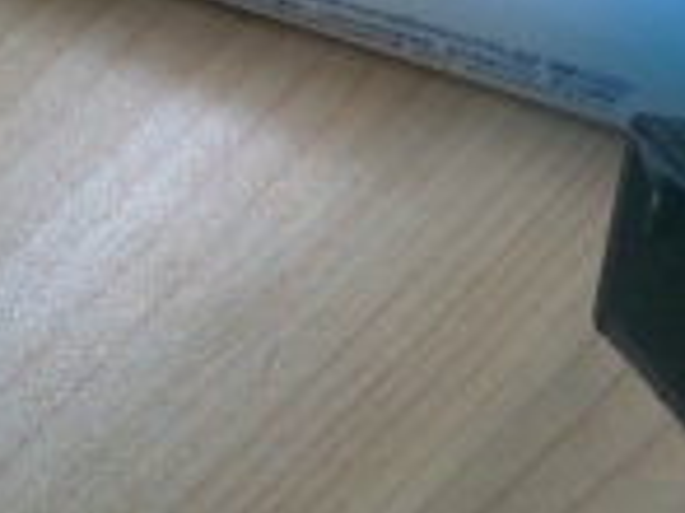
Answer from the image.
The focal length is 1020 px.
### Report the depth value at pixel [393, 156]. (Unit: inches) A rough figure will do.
I'd estimate 5 inches.

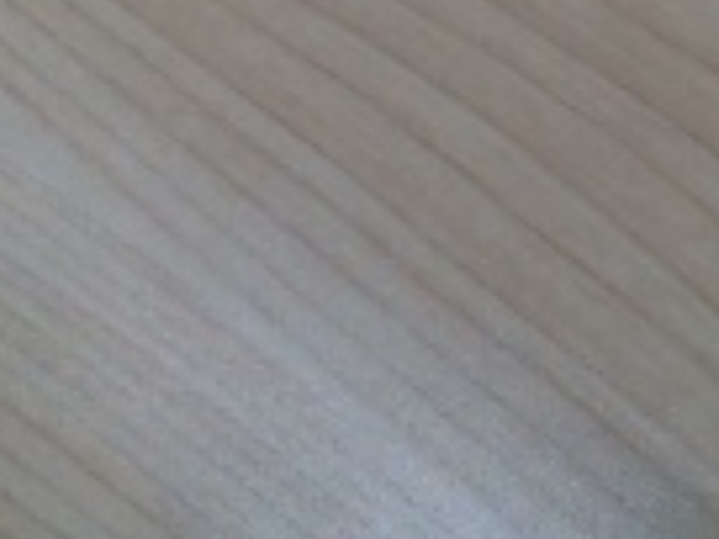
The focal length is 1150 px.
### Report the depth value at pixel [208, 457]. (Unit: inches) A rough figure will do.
I'd estimate 5 inches.

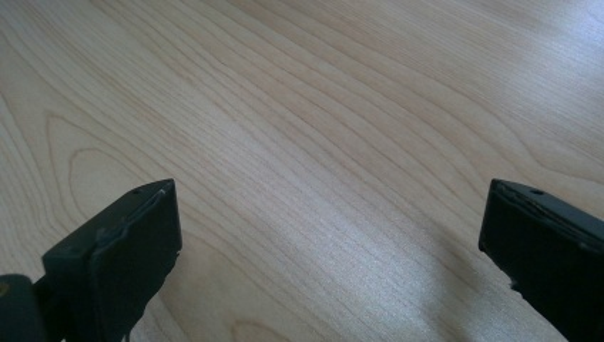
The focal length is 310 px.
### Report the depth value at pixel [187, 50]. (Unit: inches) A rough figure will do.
I'd estimate 6 inches.

